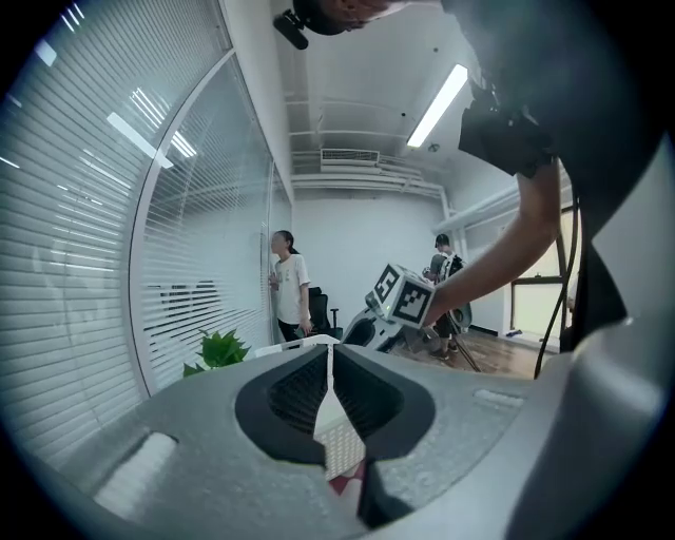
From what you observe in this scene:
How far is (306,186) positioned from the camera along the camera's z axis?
257.9 cm

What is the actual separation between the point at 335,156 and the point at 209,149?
83.12 inches

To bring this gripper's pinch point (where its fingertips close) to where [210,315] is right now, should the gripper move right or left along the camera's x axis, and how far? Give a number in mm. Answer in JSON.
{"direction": "left", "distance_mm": 541}

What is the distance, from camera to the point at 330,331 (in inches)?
86.11

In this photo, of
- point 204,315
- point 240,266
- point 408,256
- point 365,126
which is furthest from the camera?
point 408,256

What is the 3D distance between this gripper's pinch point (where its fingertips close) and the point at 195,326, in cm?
65.9

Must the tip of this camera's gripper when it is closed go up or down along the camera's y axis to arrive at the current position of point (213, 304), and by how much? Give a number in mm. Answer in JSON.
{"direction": "down", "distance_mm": 107}

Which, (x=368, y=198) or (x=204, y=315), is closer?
(x=204, y=315)

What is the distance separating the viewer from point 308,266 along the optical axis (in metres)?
2.764

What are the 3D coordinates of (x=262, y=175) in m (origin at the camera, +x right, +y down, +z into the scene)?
(-0.633, -0.806, 1.199)

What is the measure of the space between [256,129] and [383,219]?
253.6 cm

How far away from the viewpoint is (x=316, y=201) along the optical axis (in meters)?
2.915

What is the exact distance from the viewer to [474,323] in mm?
2373

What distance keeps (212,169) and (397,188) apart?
2.916 metres

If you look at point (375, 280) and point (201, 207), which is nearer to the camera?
point (201, 207)

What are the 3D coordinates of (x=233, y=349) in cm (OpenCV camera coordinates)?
(-27.5, 22.2, 36.2)

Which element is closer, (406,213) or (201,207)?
(201,207)

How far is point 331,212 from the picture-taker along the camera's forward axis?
2908 mm

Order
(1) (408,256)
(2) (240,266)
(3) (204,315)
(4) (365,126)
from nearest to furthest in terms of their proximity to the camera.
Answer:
(3) (204,315) → (2) (240,266) → (4) (365,126) → (1) (408,256)

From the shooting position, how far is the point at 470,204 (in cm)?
226.0

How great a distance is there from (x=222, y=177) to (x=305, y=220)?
7.367 ft

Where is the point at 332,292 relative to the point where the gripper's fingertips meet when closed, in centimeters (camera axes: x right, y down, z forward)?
(-4.9, 37.6, 264.4)

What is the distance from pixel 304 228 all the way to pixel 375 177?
1.549m

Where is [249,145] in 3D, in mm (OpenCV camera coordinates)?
(-620, -895, 900)

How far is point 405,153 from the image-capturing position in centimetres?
230.9

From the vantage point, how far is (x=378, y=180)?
252.7 cm

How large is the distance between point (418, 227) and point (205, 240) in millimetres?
3375
